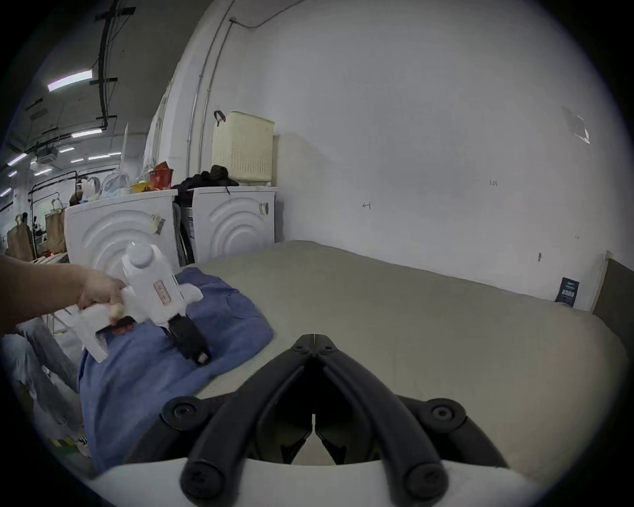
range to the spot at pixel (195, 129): 124cm.
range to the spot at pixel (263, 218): 115cm.
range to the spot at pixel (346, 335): 37cm.
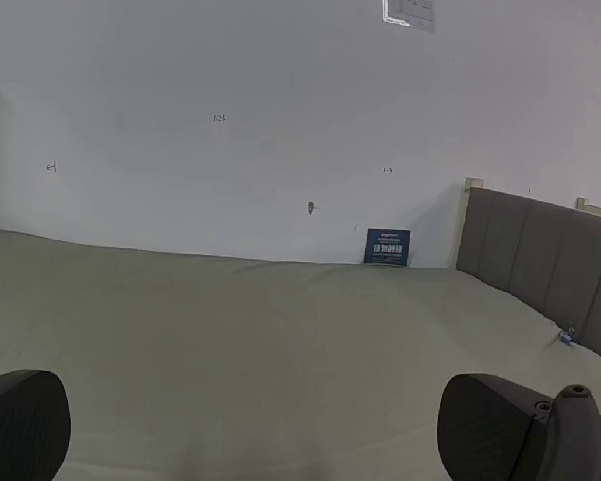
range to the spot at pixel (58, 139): 95cm.
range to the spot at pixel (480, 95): 114cm.
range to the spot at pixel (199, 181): 107cm.
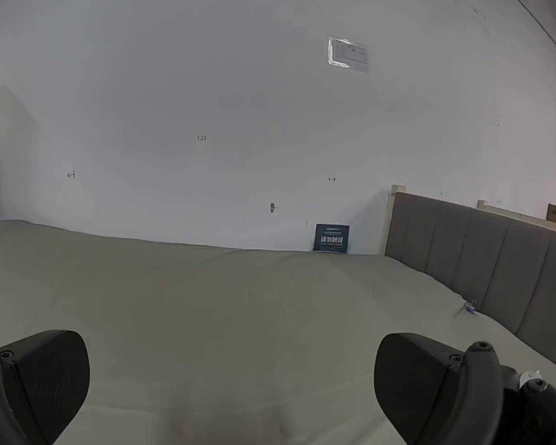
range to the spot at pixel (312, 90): 108cm.
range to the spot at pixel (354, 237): 127cm.
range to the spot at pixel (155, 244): 99cm.
